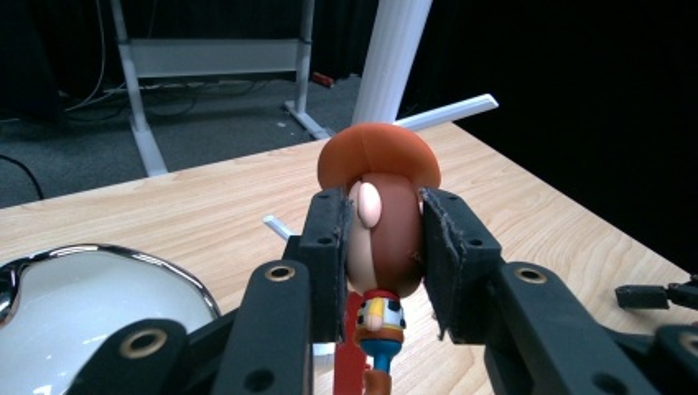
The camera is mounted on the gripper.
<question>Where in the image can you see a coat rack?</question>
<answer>I can't find the coat rack in this picture.</answer>
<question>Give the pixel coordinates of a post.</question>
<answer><397, 58></answer>
